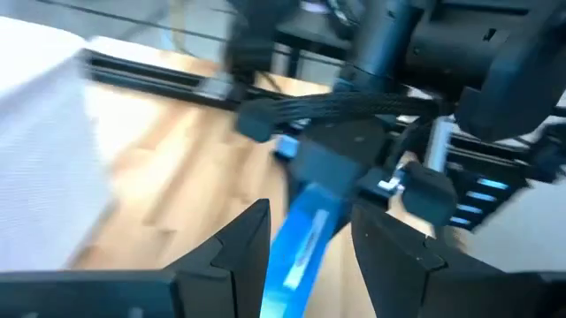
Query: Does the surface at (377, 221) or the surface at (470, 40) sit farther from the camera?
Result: The surface at (470, 40) is the more distant one.
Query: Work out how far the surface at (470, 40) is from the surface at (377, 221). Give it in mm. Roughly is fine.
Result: roughly 123 mm
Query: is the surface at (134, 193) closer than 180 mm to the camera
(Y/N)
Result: N
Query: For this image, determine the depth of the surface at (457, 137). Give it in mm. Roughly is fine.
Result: It's about 621 mm away.
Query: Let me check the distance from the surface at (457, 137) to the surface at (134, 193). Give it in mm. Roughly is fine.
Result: That's roughly 638 mm.
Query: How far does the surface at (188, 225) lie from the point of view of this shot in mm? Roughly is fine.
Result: I'd say 390 mm.
